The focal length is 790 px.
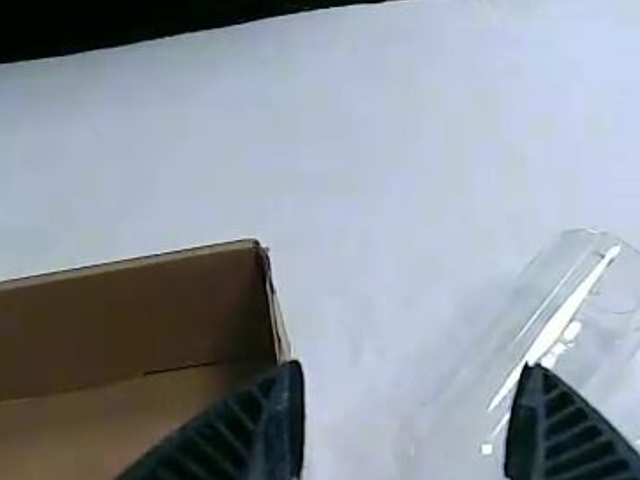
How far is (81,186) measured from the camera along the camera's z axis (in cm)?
38.0

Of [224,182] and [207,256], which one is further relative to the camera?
[224,182]

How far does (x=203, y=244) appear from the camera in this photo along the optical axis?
0.339 m

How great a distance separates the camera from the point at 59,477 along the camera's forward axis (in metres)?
0.264

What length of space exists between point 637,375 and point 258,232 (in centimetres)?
16.3

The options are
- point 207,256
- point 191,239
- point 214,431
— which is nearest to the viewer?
point 214,431

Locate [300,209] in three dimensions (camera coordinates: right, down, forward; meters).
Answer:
(-0.008, -0.013, 0.347)

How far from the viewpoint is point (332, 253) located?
323 millimetres

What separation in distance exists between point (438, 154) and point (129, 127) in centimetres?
15.6

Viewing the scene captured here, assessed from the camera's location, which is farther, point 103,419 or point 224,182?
point 224,182

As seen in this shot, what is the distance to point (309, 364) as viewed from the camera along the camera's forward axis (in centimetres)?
28.3

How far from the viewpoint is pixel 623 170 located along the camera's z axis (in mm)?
335

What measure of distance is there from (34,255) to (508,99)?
22.7 cm

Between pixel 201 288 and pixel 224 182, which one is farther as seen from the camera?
pixel 224 182

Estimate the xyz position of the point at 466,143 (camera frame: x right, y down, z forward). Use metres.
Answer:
(0.067, -0.044, 0.363)

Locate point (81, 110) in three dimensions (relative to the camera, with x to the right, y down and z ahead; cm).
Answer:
(-12.2, -6.6, 42.8)

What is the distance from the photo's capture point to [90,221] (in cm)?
36.1

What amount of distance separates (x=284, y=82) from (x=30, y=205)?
5.46 inches

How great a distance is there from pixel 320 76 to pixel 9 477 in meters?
0.246

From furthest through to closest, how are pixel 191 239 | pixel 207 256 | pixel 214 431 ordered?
pixel 191 239 > pixel 207 256 > pixel 214 431

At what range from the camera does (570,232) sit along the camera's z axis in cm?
31.3

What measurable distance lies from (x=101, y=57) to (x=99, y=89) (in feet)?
0.104

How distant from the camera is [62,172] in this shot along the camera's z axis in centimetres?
39.1
